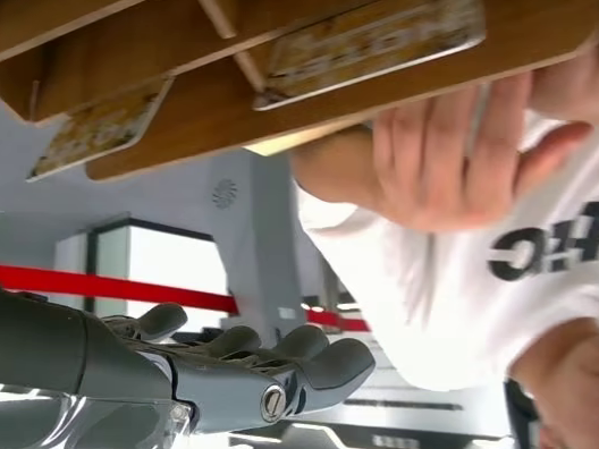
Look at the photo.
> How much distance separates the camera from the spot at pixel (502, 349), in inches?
approx. 25 in
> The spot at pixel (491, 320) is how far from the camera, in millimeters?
approx. 631 mm
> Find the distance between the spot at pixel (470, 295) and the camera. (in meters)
approx. 0.62 m
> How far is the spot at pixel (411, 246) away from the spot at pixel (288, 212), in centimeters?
approx. 90 cm
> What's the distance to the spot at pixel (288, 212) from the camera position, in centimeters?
approx. 149 cm
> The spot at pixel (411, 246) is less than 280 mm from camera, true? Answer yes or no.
no
